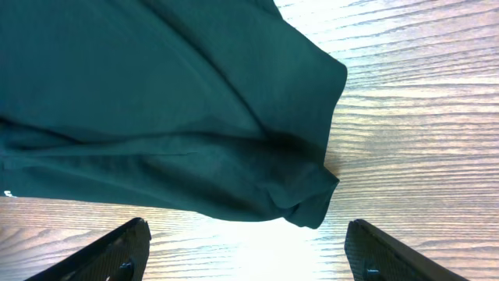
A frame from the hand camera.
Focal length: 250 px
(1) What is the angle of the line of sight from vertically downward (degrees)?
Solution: 16
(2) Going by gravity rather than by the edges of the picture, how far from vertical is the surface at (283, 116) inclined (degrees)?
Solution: 89
